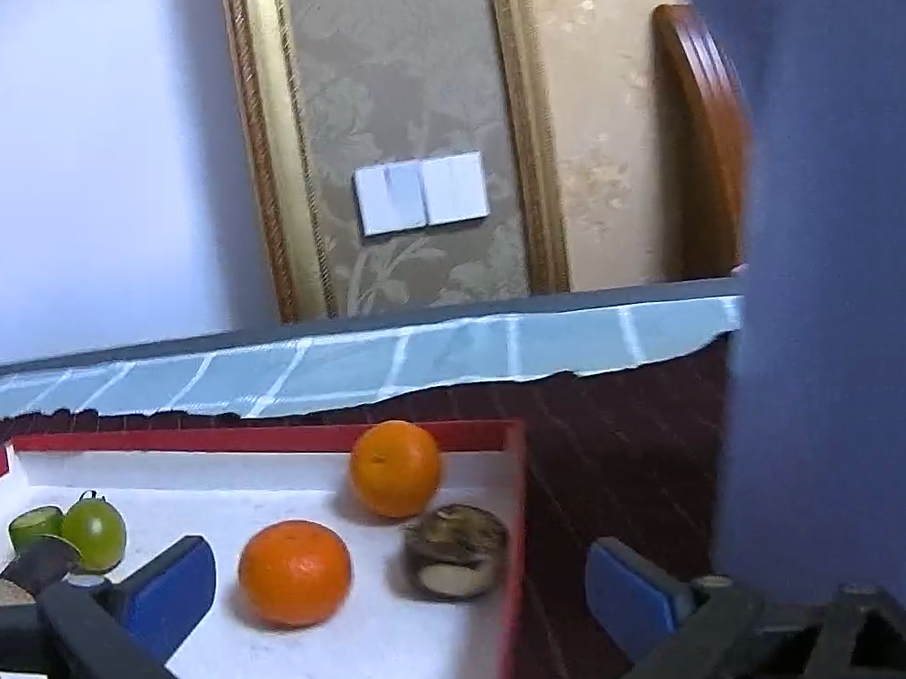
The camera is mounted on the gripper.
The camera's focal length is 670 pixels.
Input: Which direction should a lid resting on the green fruit @ (94, 527) be shifted in the image to cover the orange @ (294, 568) instead, left or right?
Output: right
Input: Suppose the green fruit @ (94, 527) is centered in the frame; which way should the camera turn to center the orange @ (294, 568) instead, left or right?
Output: right
Input: If the left half of the photo were blacked out, could you still see the part of the dark maroon striped cloth @ (620, 450)?
Output: yes
